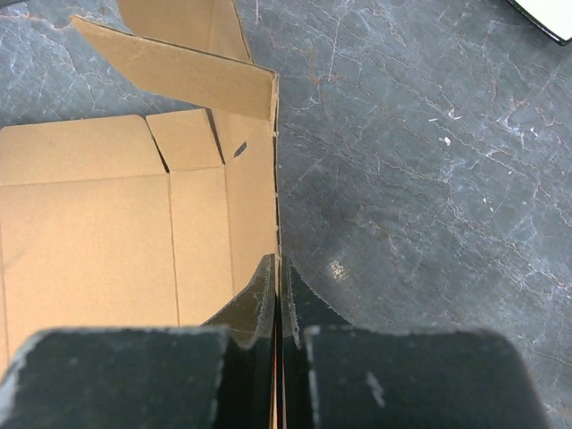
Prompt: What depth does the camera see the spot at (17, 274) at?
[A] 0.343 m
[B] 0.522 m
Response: [A] 0.343 m

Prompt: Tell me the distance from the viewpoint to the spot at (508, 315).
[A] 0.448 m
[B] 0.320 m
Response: [B] 0.320 m

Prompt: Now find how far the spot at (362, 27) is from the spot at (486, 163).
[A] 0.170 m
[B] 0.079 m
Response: [A] 0.170 m

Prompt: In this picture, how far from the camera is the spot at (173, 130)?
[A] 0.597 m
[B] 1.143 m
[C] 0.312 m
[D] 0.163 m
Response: [C] 0.312 m

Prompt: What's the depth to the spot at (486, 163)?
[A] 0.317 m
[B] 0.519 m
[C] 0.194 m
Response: [A] 0.317 m

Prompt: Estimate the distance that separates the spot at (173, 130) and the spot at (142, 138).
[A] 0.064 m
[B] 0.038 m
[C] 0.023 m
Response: [B] 0.038 m

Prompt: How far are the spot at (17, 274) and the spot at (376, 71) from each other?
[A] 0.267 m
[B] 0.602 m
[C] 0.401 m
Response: [C] 0.401 m

